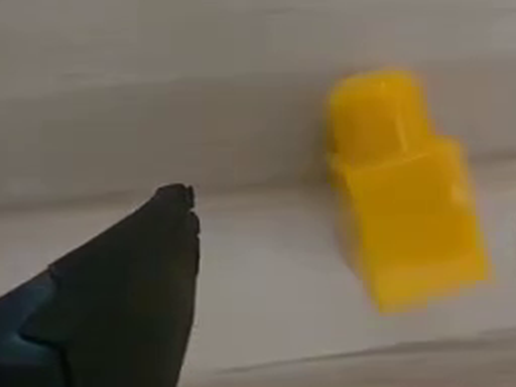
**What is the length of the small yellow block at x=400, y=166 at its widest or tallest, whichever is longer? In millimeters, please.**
61 mm.

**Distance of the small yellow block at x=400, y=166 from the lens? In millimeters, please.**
166 mm.

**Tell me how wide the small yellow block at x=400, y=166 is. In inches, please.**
1.3 in.

